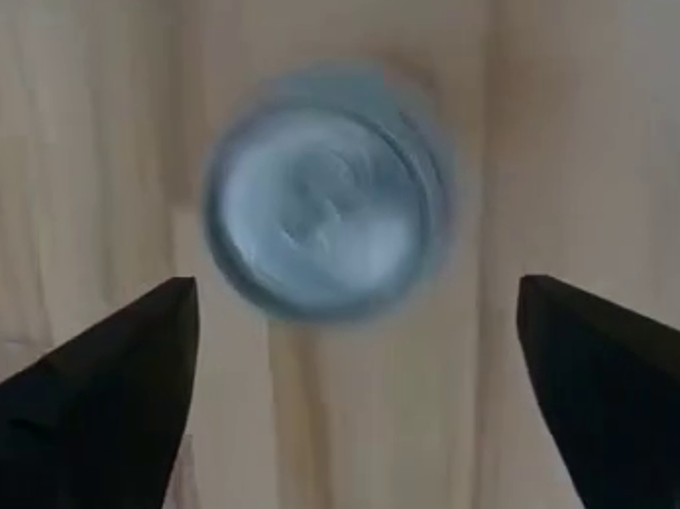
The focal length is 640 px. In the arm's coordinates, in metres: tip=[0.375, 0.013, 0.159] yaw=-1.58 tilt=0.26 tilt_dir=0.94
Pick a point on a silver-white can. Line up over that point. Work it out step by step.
Silver-white can: pixel (331, 187)
Where the gripper would land: (372, 251)
Offset right in the image ≈ -0.010 m
Offset up in the image ≈ 0.014 m
Image right, in the arm's axes = (cos(yaw), sin(yaw)) = (cos(-1.58), sin(-1.58)) = (-0.009, -1.000)
Image up, in the arm's axes = (-sin(yaw), cos(yaw)) = (1.000, -0.009)
Move = offset right × image right + offset up × image up = -0.010 × (-0.009, -1.000) + 0.014 × (1.000, -0.009) = (0.014, 0.010) m
Target = tip + move = (0.375, 0.013) + (0.014, 0.010) = (0.389, 0.023) m
Length of the move = √(0.014² + 0.010²) = 0.017 m
Lined up before the move (within 0.02 m)? 0.017 < 0.02, so yes
